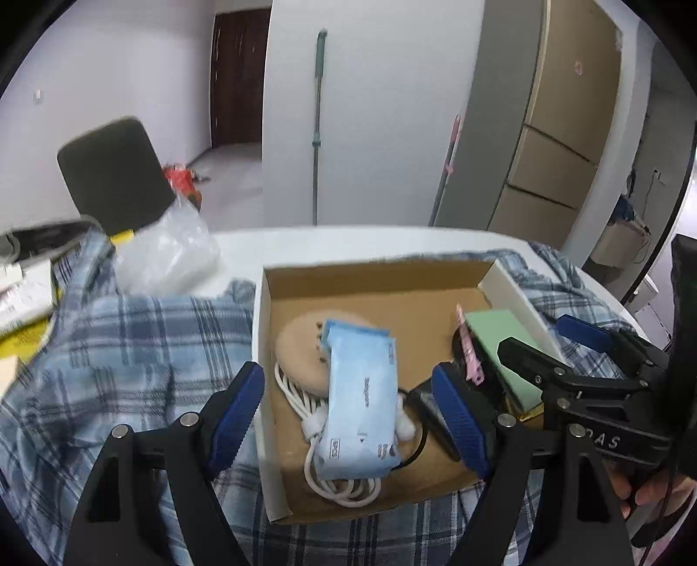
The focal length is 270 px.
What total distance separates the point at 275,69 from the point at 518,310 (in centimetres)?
121.9

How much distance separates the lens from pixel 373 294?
25.3cm

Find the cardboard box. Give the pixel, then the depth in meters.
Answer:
(261, 348), 0.161 meters

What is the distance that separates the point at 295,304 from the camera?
0.231 metres

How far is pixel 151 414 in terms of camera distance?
122 millimetres

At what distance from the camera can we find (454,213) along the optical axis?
1230 mm

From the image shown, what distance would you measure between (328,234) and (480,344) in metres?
0.232

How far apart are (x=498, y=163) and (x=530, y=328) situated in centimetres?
92.6

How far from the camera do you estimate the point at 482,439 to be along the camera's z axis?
0.062 m

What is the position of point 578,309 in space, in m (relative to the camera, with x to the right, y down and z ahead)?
(0.297, 0.020, 0.250)

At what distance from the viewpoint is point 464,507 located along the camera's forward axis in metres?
0.124

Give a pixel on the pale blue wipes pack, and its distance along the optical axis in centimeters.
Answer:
(359, 405), 11.9 centimeters

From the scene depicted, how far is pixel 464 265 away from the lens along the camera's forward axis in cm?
25.5

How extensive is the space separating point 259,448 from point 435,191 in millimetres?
1431

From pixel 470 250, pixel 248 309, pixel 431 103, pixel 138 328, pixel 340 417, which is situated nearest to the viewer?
pixel 340 417

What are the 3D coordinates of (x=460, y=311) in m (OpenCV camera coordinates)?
(0.104, 0.017, 0.232)

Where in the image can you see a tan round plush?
(300, 353)

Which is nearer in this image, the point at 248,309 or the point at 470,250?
the point at 248,309

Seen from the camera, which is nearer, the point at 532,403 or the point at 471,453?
the point at 471,453

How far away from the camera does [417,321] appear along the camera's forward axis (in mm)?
237

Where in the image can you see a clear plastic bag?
(170, 257)

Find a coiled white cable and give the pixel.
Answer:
(331,494)
